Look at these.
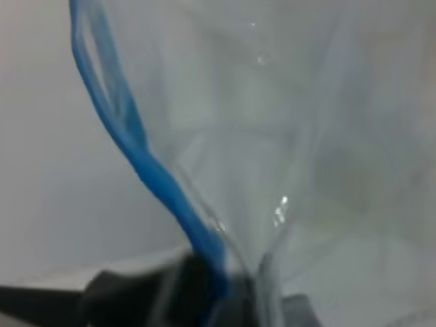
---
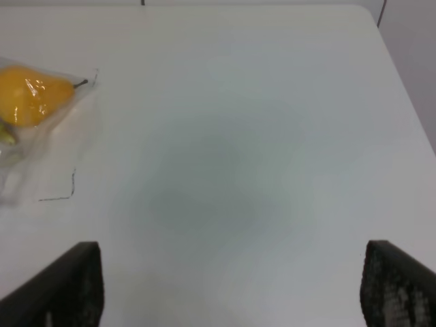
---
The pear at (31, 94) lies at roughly 50.7 centimeters from the camera.
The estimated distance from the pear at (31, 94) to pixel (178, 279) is 29.3 centimeters.
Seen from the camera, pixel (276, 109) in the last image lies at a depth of 54.9 centimeters.
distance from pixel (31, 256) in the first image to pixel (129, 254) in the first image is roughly 14.2 centimeters
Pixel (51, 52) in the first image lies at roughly 78.6 centimeters from the camera.
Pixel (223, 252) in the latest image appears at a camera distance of 41.5 centimeters.
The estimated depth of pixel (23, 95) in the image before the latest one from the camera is 80.8 centimeters.
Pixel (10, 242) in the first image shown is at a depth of 93.0 centimeters.
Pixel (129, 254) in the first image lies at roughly 98.4 centimeters from the camera.
